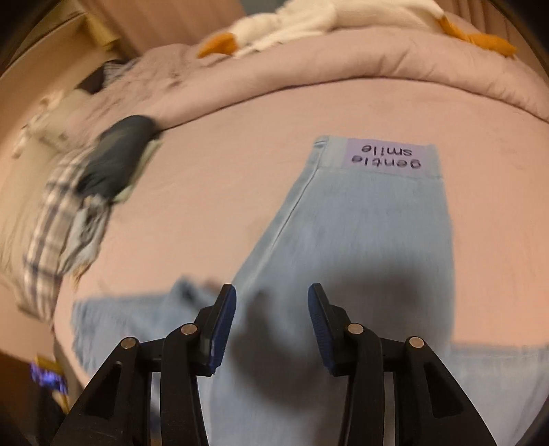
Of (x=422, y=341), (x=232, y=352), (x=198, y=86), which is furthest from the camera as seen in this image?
(x=198, y=86)

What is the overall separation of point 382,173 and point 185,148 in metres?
0.348

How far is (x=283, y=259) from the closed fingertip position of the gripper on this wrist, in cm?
5.3

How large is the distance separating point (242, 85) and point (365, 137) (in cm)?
27.5

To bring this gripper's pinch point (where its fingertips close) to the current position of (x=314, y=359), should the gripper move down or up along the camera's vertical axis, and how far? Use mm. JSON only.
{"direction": "down", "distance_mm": 53}

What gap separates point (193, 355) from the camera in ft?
0.219

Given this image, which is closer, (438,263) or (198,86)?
(438,263)

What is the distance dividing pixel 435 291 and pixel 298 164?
190 mm

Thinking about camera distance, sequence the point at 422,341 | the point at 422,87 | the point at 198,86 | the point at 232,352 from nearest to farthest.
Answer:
1. the point at 422,341
2. the point at 232,352
3. the point at 422,87
4. the point at 198,86

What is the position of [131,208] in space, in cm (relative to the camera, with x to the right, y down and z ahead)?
(-28.2, -5.3, 34.6)

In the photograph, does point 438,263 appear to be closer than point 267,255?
Yes

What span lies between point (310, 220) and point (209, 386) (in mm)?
180

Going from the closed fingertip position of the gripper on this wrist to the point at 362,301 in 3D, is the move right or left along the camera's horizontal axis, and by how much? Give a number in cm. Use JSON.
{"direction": "right", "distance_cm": 6.3}

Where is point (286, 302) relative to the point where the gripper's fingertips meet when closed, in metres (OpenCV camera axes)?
(0.009, 0.016, 0.030)

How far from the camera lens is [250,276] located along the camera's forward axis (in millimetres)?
181

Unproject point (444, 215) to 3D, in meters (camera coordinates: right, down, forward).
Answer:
(0.151, -0.017, 0.141)

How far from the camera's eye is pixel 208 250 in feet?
0.723

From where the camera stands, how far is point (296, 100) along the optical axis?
301 mm

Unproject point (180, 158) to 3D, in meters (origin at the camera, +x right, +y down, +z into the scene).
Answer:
(-0.176, -0.143, 0.349)

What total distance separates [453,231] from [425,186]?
51mm

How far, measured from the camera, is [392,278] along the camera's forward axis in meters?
0.138

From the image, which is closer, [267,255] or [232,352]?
[232,352]

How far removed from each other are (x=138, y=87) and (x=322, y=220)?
993mm

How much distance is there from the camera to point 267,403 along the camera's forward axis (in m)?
0.125

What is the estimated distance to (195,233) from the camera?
0.240m

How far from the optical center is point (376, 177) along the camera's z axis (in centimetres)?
18.3

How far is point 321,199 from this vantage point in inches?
7.74
